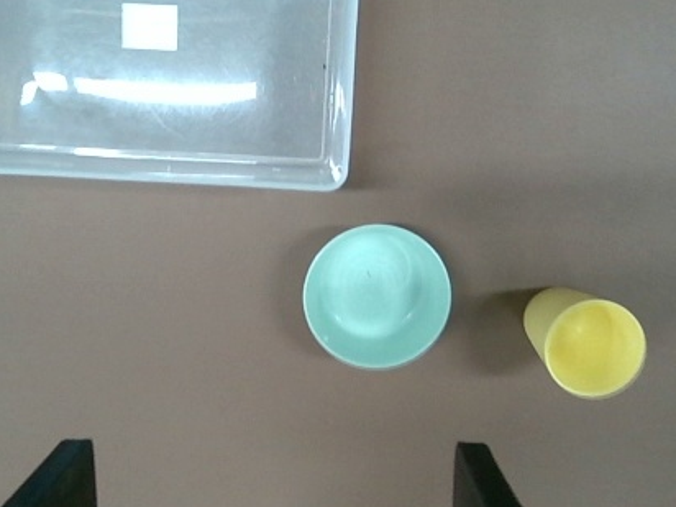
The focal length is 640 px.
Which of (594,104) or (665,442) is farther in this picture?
(665,442)

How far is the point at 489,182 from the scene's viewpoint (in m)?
0.551

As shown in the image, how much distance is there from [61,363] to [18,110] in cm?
22.5

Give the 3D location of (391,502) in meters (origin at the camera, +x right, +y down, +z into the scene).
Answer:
(0.050, 0.235, 0.605)

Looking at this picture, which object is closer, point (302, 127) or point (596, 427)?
point (302, 127)

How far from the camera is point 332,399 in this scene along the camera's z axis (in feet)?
1.914

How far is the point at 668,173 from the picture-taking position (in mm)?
555

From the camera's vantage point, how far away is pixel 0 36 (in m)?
0.510

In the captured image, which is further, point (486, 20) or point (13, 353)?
point (13, 353)

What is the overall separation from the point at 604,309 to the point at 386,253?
0.179m

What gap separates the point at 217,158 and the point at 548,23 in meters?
0.298

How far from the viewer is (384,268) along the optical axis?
561 mm

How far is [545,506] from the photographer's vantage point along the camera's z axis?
0.611 meters

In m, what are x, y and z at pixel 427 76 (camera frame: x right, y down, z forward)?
(0.074, -0.148, 0.531)

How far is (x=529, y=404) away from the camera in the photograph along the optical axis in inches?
23.28

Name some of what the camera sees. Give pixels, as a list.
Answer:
- clear box (350, 20)

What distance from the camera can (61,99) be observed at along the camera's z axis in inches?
20.53

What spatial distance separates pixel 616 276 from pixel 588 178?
0.303 ft
